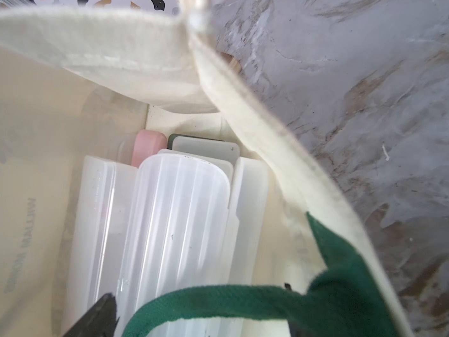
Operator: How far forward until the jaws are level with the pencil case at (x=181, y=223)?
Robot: 5.4 centimeters
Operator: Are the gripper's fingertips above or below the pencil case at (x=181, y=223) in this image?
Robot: Below
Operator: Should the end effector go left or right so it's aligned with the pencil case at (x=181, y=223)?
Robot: Left
